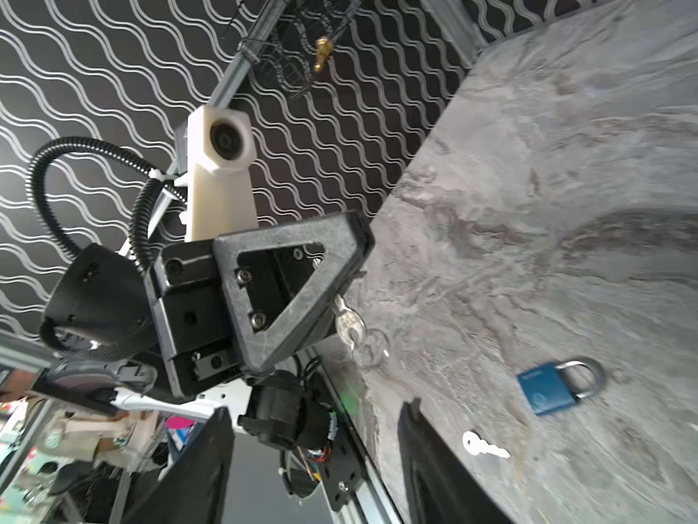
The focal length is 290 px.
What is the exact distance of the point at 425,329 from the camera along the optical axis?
441 millimetres

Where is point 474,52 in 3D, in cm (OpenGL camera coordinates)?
(28.7, 46.0, -71.1)

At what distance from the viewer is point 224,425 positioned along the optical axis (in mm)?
83

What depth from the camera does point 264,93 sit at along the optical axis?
1.823 ft

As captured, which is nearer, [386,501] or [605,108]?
[386,501]

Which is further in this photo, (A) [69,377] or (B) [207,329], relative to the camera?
(A) [69,377]

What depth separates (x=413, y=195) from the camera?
60.6 centimetres

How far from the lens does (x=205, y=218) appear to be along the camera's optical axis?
0.161 meters

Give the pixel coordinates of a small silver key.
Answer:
[347, 323]

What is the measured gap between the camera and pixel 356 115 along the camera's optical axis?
655 millimetres

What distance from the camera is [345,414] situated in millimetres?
472

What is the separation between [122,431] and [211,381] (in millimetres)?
1290

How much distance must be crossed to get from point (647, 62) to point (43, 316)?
2.102 feet

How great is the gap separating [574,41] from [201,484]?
0.679 m

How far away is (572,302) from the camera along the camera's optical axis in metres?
0.330

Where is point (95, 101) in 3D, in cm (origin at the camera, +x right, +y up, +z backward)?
(-42.2, 25.1, -43.4)

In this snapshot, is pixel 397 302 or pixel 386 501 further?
pixel 397 302

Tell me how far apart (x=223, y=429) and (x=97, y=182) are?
58.9 centimetres
